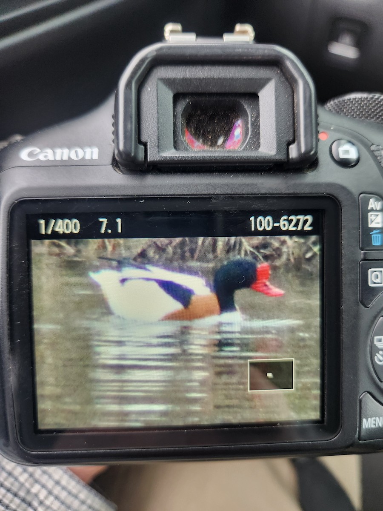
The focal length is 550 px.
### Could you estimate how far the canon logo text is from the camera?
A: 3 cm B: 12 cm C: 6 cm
B

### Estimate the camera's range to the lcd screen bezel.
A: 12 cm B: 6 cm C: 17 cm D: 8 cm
A

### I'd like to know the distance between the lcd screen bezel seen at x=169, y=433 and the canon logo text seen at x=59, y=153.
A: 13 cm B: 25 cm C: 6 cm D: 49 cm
C

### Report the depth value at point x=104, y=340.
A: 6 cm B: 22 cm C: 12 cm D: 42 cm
C

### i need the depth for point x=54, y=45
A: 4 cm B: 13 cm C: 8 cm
B

